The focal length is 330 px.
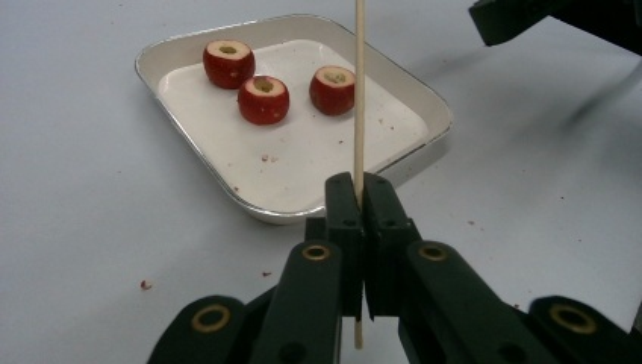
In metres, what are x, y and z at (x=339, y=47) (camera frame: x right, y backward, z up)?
(0.014, -0.252, 0.103)

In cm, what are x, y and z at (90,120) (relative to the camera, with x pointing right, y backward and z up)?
(-12.3, -17.3, 3.3)

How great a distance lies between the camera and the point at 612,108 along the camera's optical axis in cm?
28.1

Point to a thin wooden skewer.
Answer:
(359, 91)

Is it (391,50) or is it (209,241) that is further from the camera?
(391,50)

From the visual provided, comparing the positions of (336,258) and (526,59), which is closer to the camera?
(336,258)

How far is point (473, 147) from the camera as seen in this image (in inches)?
8.42

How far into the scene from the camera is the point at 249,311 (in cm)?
6.0

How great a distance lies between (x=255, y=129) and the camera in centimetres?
18.5

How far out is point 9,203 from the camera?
0.449 ft

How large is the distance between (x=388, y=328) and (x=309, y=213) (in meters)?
0.055

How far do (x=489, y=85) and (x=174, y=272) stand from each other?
10.61 inches

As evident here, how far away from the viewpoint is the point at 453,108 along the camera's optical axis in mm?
240

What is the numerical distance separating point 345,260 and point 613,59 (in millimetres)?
437

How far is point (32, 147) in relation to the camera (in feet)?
0.513

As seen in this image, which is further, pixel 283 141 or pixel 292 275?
pixel 283 141

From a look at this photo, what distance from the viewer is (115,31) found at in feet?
0.750

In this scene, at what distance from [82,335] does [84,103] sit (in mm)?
128
